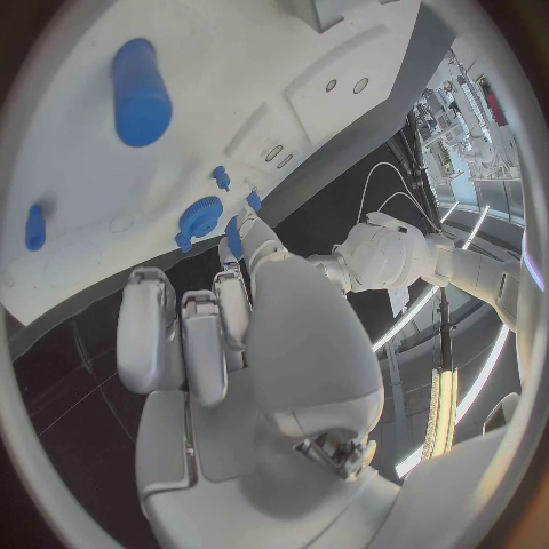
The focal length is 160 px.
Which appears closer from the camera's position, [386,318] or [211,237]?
[211,237]

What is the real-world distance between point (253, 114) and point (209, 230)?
13.2cm

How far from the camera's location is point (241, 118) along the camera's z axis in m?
0.101

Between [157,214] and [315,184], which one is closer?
[157,214]

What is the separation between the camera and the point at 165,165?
0.090m

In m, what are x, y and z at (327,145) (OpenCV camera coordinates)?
(0.106, -0.185, 0.234)

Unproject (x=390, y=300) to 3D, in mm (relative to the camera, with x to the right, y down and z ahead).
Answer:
(934, 169, 975)

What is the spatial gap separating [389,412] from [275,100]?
337.5 centimetres

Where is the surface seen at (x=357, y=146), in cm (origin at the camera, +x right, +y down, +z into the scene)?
(24.1, -27.8, 33.2)

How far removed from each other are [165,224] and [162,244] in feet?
0.132

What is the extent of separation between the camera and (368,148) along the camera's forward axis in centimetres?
39.2

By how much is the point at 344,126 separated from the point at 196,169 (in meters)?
0.229

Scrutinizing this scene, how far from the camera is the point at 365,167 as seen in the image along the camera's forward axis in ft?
1.737

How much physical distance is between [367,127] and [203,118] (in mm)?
347

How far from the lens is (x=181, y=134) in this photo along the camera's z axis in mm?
79

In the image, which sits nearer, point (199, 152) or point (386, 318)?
point (199, 152)

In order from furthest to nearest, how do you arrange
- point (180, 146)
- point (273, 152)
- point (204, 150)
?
point (273, 152)
point (204, 150)
point (180, 146)

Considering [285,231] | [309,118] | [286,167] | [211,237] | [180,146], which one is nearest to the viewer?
[180,146]

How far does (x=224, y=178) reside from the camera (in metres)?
0.137

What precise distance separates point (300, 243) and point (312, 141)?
67.4cm

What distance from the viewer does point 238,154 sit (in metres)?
0.132

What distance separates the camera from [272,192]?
12.18 inches

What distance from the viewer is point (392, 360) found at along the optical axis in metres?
2.006
